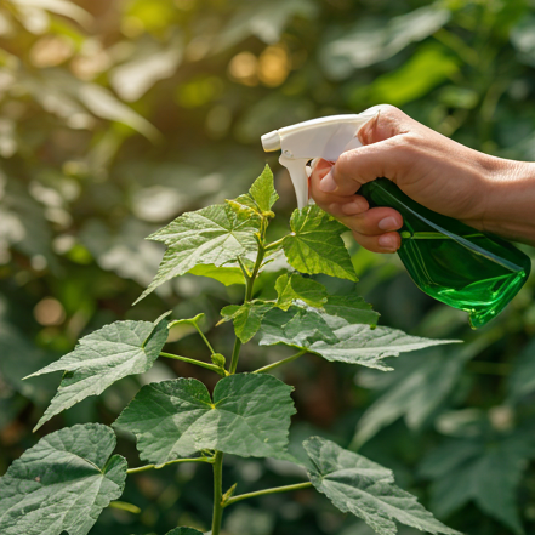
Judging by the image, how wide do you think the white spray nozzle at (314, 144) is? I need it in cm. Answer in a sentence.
The true width of the white spray nozzle at (314, 144) is 3.1 centimeters.
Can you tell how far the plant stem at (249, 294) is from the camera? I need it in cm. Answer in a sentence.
The camera sees the plant stem at (249, 294) at a depth of 63.4 centimeters.
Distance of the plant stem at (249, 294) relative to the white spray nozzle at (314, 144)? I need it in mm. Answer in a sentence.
The vector from the white spray nozzle at (314, 144) to the plant stem at (249, 294) has a length of 119 millimeters.
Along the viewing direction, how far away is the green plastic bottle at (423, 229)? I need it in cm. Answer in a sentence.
The camera sees the green plastic bottle at (423, 229) at a depth of 66.7 centimeters.
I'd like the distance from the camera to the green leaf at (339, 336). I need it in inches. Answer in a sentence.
Relative to the camera, the green leaf at (339, 336) sits at a depth of 26.5 inches.
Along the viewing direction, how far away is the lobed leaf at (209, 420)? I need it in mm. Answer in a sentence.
From the viewpoint of this photo, the lobed leaf at (209, 420) is 588 millimeters away.
